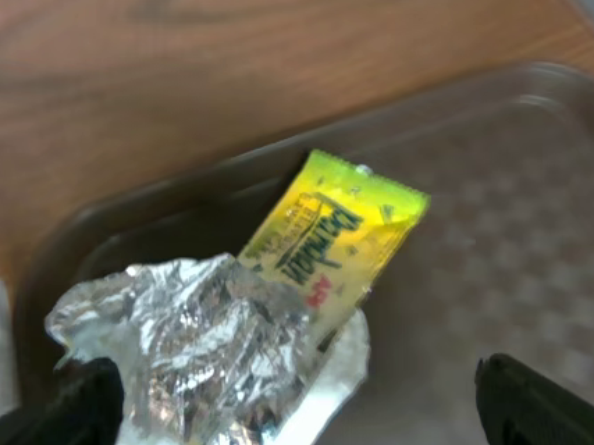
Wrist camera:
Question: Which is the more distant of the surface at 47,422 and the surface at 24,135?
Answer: the surface at 24,135

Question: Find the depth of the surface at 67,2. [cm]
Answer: approximately 28.0 centimetres

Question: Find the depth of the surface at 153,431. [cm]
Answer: approximately 16.0 centimetres

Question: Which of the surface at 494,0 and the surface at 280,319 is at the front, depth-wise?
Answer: the surface at 280,319

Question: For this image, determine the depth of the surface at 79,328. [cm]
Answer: approximately 17.0 centimetres

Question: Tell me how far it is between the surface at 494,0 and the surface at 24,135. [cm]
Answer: approximately 28.9 centimetres

